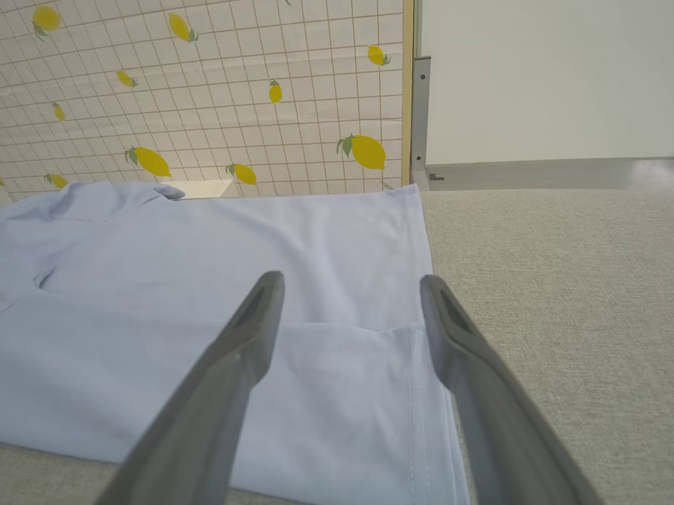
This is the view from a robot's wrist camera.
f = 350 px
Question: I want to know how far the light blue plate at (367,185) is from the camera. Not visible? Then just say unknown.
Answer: unknown

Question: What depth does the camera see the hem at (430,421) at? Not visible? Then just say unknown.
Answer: Estimated at 7.1 inches.

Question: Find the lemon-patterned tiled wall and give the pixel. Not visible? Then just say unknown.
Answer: (206,92)

